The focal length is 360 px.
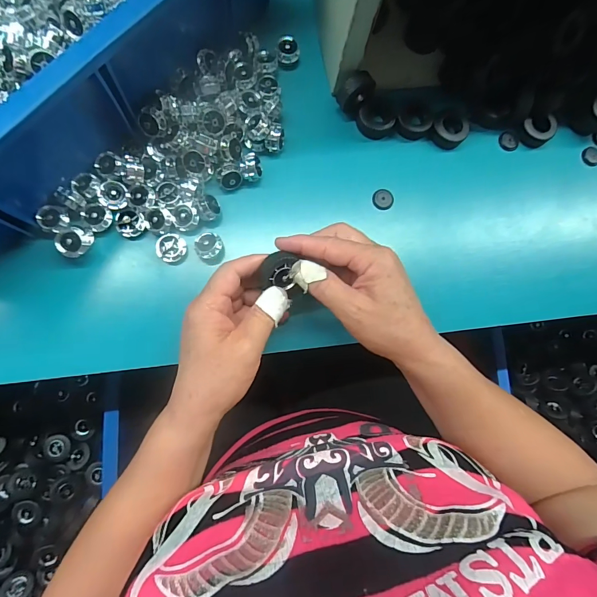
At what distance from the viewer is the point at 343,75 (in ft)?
1.143

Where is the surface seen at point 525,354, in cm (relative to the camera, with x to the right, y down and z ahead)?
(37.5, 9.3, 59.7)

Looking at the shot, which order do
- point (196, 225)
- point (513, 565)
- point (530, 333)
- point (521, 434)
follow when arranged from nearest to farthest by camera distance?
point (513, 565) < point (521, 434) < point (196, 225) < point (530, 333)

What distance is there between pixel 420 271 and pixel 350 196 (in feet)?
0.342

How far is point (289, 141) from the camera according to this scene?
366mm

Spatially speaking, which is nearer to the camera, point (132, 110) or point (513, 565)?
point (513, 565)

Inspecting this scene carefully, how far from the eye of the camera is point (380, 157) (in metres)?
0.367

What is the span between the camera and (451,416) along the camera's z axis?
292mm

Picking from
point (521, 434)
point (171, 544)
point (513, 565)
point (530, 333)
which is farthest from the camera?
point (530, 333)

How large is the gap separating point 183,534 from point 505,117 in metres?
0.478

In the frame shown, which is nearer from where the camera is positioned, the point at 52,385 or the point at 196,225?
the point at 196,225

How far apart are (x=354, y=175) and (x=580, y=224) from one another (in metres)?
0.253

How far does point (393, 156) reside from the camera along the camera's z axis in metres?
0.373

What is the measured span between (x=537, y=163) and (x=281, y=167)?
28.6 cm

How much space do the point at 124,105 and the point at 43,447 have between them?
464 millimetres

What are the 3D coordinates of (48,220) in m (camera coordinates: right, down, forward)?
(-0.220, -0.068, 0.318)

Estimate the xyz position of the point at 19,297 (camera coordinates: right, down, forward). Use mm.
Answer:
(-254, -1, 328)

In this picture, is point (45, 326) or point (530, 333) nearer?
point (45, 326)

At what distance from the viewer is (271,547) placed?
200mm

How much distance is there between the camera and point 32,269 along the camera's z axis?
1.059 ft

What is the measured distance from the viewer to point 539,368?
1.958 ft

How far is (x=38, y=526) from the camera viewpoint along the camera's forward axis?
0.480 m

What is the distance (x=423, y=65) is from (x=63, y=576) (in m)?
0.563
